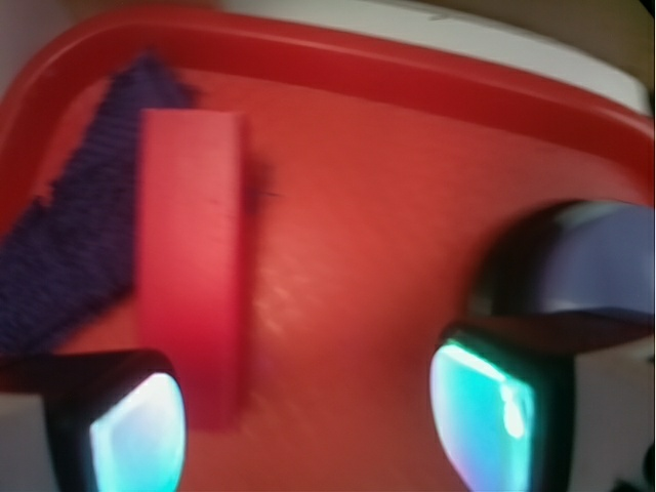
How far off is pixel <379, 64> from whoever took this picture (millimetres)? No need to be exact. Write numbers in words.
Answer: One hundred twenty-four millimetres.
I need to know if pixel <292, 74> is closer than 200 millimetres to the camera. (yes/no)
Answer: Yes.
distance camera pixel <271, 269>
Answer in millimetres. No need to be exact. Write numbers in words.
Answer: One hundred twenty-five millimetres.
Determine whether pixel <354, 339> is positioned at a distance of less than 190 millimetres from the camera. (yes/no)
Answer: Yes.
In this image, is pixel <410, 325> over 60 millimetres away from the camera? (yes/no)
Answer: Yes.
camera to pixel <284, 379> distance pls
Answer in millimetres. No need to be exact. Write numbers in words.
Answer: One hundred eighteen millimetres.
Is the separation between pixel <238, 475> and the camera under 300 millimetres? (yes/no)
Answer: Yes.
